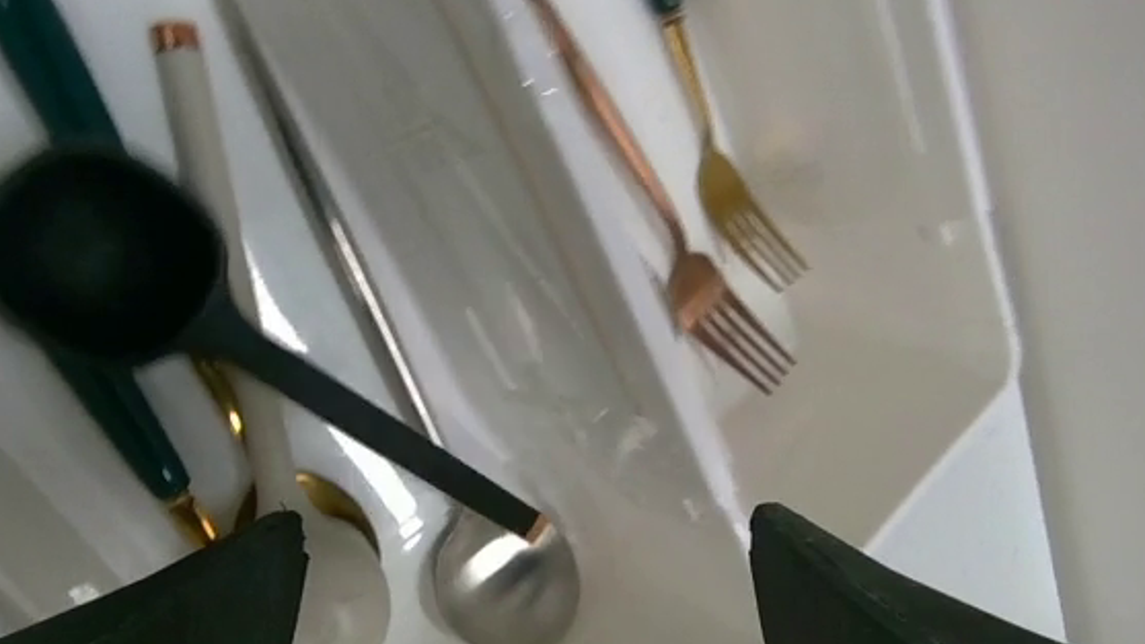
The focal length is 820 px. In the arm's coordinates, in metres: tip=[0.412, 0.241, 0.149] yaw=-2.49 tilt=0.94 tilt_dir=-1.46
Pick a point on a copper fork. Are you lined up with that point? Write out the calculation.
Copper fork: pixel (716, 313)
Where the gripper would land if lowered straight down: (320, 455)
Offset right in the image ≈ 0.156 m
Offset up in the image ≈ 0.042 m
Image right, in the arm's axes = (cos(yaw), sin(yaw)) = (cos(-2.49), sin(-2.49)) = (-0.795, -0.606)
Image up, in the arm's axes = (-sin(yaw), cos(yaw)) = (0.606, -0.795)
Move = offset right · image right + offset up · image up = 0.156 · (-0.795, -0.606) + 0.042 · (0.606, -0.795) = (-0.099, -0.128) m
Goal = tip + move = (0.412, 0.241) + (-0.099, -0.128) = (0.313, 0.113) m
Length of the move = √((-0.099)² + (-0.128)²) = 0.162 m
Lined up (within 0.02 m)? 0.162 ≥ 0.02, so no
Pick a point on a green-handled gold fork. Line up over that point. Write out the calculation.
Green-handled gold fork: pixel (741, 210)
Where the gripper would land if lowered straight down: (320, 455)
Offset right in the image ≈ 0.166 m
Offset up in the image ≈ 0.082 m
Image right, in the arm's axes = (cos(yaw), sin(yaw)) = (cos(-2.49), sin(-2.49)) = (-0.795, -0.606)
Image up, in the arm's axes = (-sin(yaw), cos(yaw)) = (0.606, -0.795)
Move = offset right · image right + offset up · image up = 0.166 · (-0.795, -0.606) + 0.082 · (0.606, -0.795) = (-0.082, -0.166) m
Goal = tip + move = (0.412, 0.241) + (-0.082, -0.166) = (0.330, 0.075) m
Length of the move = √((-0.082)² + (-0.166)²) = 0.185 m
Already lined up (within 0.02 m)? 0.185 ≥ 0.02, so no
